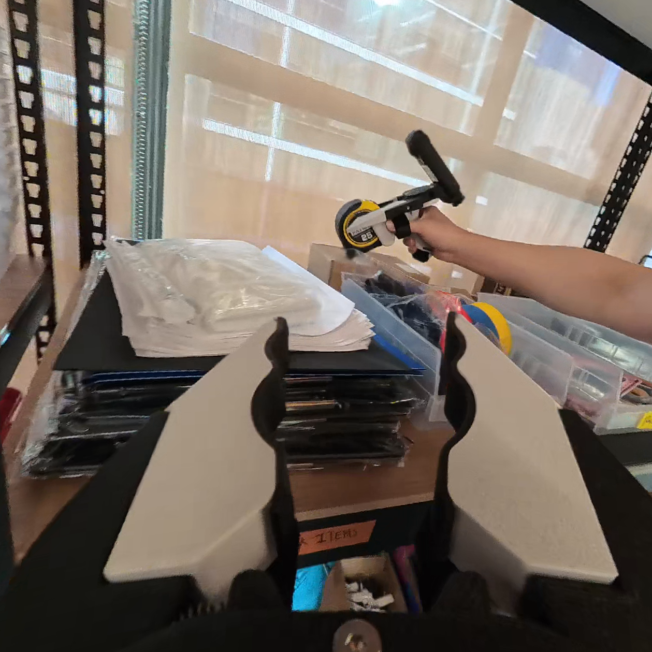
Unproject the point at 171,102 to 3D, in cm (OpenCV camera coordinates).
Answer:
(-24.7, -36.5, 75.8)

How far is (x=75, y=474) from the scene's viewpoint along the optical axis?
29.2cm

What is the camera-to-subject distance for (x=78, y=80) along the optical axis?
65.3 centimetres

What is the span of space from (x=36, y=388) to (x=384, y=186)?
76.4cm

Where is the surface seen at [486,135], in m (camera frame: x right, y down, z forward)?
(0.379, -0.434, 0.963)

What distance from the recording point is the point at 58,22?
63.6 cm

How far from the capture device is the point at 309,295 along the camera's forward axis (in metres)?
0.418

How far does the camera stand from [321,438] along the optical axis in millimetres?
373

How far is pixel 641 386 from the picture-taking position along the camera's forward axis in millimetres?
543

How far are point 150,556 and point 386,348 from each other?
41.0 centimetres

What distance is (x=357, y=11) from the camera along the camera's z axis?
2.545 feet

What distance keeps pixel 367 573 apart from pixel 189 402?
2.345ft

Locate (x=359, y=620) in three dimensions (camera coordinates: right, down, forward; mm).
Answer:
(5, 38, 50)

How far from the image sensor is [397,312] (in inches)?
18.96

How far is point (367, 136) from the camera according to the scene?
87.9 centimetres

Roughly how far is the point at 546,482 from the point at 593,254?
0.593 meters
